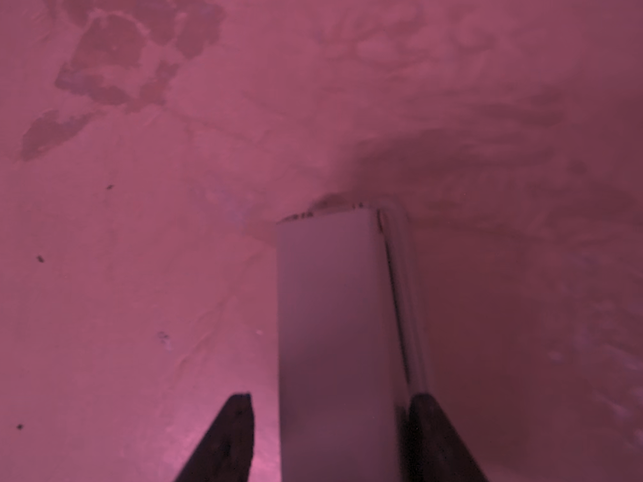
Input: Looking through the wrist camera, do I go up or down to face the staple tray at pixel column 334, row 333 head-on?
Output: up
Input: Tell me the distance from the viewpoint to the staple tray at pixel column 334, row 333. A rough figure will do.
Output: 9cm
